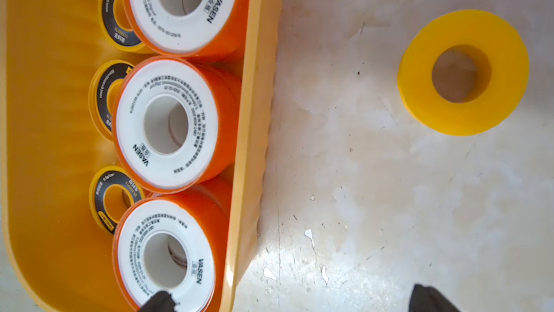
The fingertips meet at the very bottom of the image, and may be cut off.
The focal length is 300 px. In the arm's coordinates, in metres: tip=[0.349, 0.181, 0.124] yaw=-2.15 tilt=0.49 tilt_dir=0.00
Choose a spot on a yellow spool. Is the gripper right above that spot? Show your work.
Yellow spool: at (476, 33)
Spot straight below the gripper: (343, 208)
Offset right in the image ≈ 0.067 m
Offset up in the image ≈ 0.095 m
Image right, in the arm's axes = (cos(yaw), sin(yaw)) = (cos(-2.15), sin(-2.15)) = (-0.547, -0.837)
Image up, in the arm's axes = (-sin(yaw), cos(yaw)) = (0.837, -0.547)
Move = offset right · image right + offset up · image up = 0.067 · (-0.547, -0.837) + 0.095 · (0.837, -0.547) = (0.043, -0.108) m
New position = tip + move = (0.349, 0.181) + (0.043, -0.108) = (0.392, 0.073) m
Distance to move = √(0.043² + (-0.108)²) = 0.116 m
Lined up (within 0.02 m)? 0.116 ≥ 0.02, so no
